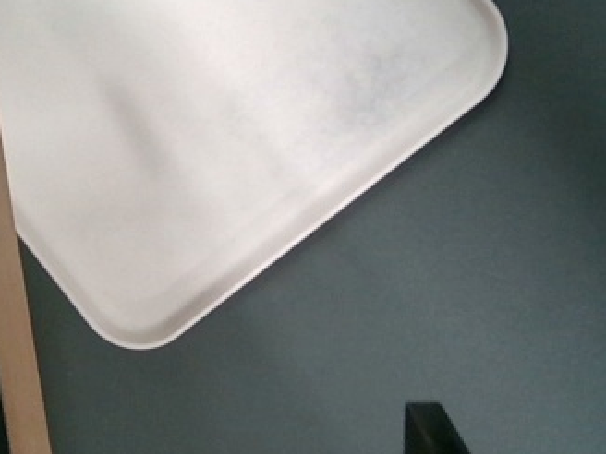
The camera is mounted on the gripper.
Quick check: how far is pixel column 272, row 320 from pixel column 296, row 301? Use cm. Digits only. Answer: 1.7
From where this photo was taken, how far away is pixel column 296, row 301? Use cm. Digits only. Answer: 39.0
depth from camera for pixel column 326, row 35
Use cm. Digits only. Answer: 36.7
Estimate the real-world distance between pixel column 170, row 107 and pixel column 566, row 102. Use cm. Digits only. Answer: 20.4
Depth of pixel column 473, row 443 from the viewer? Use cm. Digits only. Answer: 40.0
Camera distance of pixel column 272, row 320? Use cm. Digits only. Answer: 39.2
